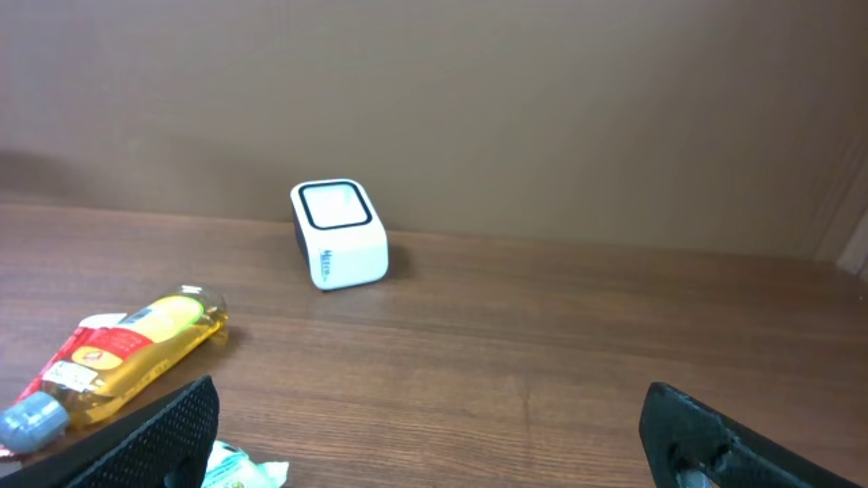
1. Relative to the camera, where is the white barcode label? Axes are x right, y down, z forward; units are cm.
(-24.2, 8.8, 29.2)
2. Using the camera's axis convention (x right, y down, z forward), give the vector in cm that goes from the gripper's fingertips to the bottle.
(-22.3, 5.0, 21.0)
